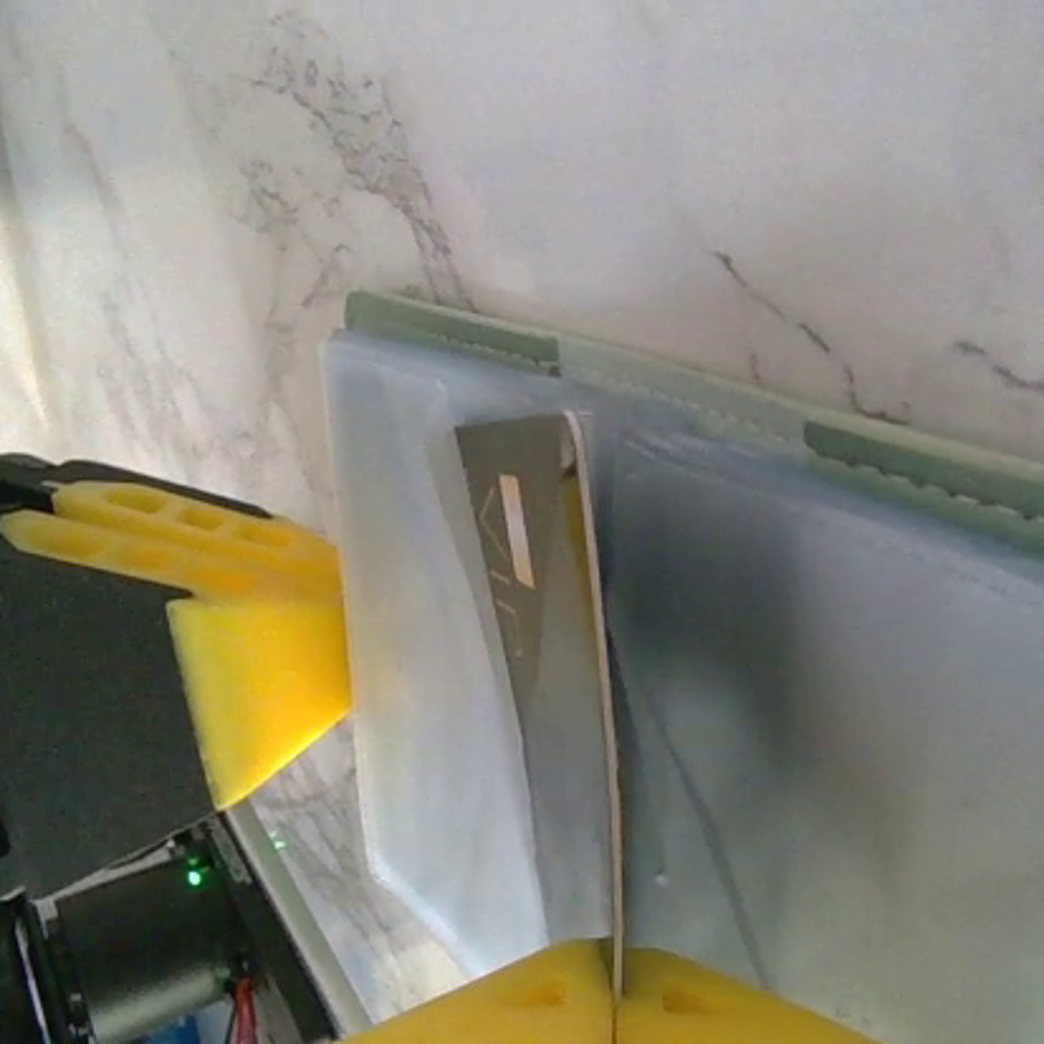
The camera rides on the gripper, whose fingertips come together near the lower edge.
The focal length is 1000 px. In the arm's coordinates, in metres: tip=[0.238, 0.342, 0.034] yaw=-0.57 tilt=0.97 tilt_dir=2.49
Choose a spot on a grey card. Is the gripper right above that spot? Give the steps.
Grey card: pixel (524, 633)
Where the gripper would land: (750, 933)
Offset right in the picture ~ -0.031 m
Offset up in the picture ~ 0.024 m
Picture right, in the arm's axes = (cos(yaw), sin(yaw)) = (cos(-0.57), sin(-0.57)) = (0.842, -0.540)
Picture up, in the arm's axes = (-sin(yaw), cos(yaw)) = (0.540, 0.842)
Move = offset right * picture right + offset up * picture up = -0.031 * (0.842, -0.540) + 0.024 * (0.540, 0.842) = (-0.013, 0.037) m
New position = tip + move = (0.238, 0.342) + (-0.013, 0.037) = (0.225, 0.379) m
Distance to move = sqrt((-0.013)**2 + 0.037**2) = 0.039 m
Lined up (within 0.02 m)? 0.039 >= 0.02, so no
